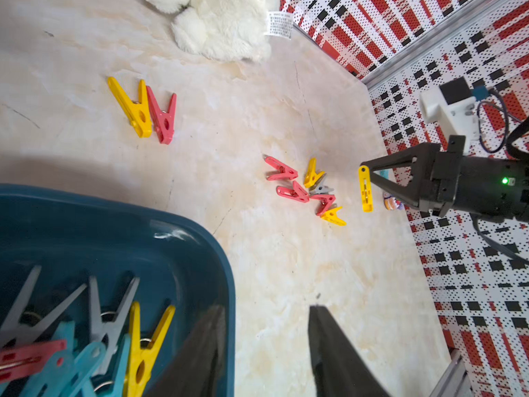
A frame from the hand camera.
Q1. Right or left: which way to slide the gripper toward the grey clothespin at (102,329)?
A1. left

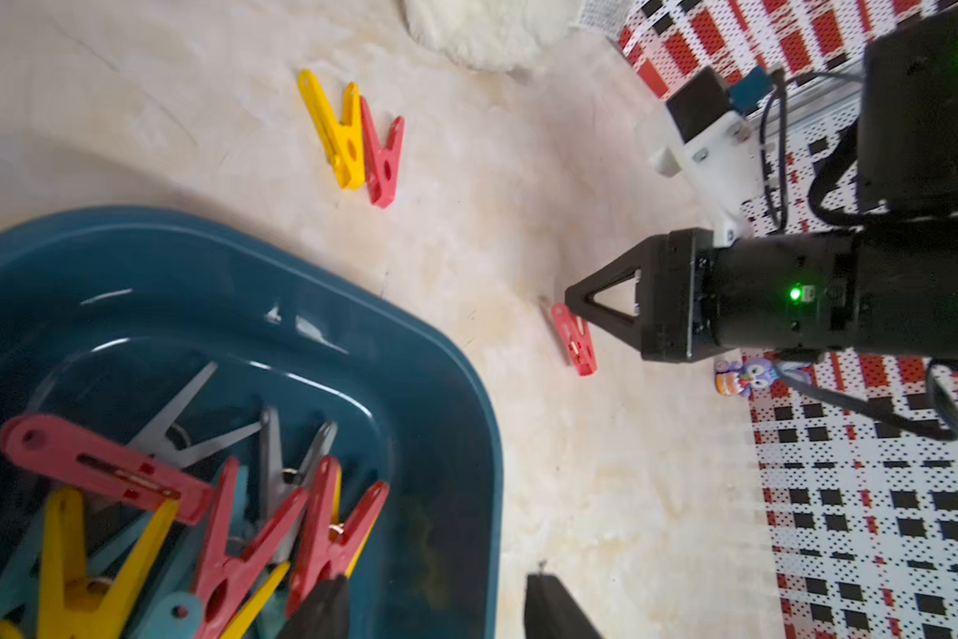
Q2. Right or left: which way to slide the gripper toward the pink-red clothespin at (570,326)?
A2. right

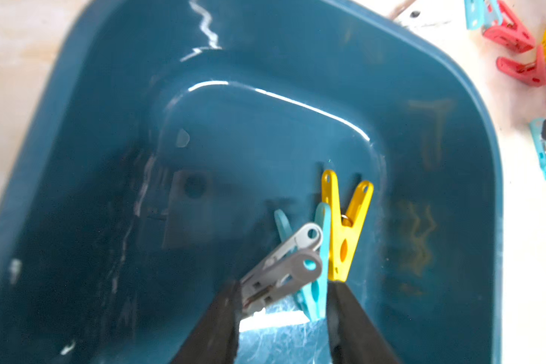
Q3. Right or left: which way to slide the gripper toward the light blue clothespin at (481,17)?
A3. right

